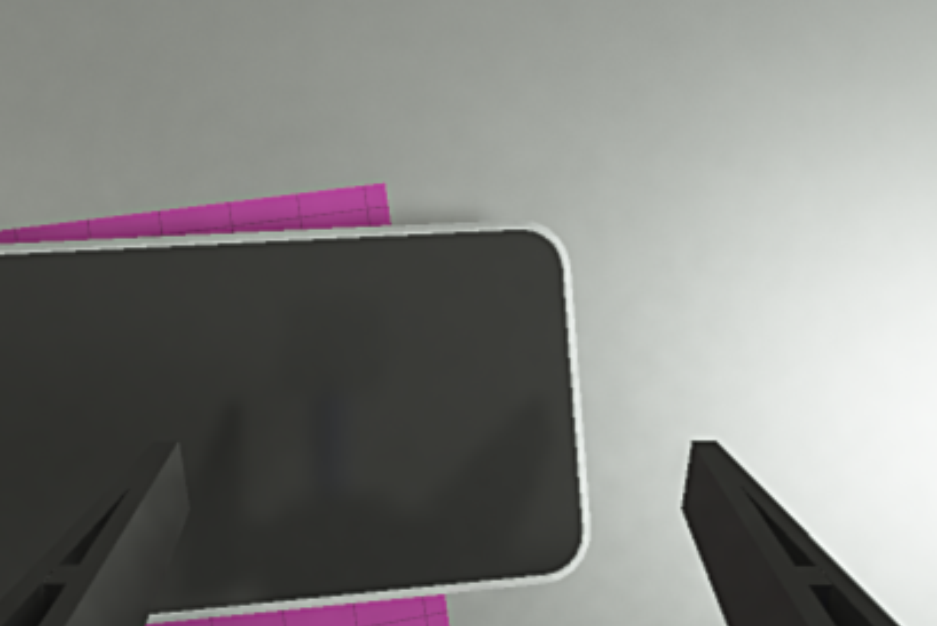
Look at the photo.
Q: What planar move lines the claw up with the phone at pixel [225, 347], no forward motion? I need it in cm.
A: 3.7 cm to the left, 0.0 cm up
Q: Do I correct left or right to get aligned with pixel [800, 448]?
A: right
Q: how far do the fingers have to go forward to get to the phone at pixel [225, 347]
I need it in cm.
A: roughly 3.6 cm
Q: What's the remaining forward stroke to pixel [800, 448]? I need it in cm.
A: roughly 4.6 cm
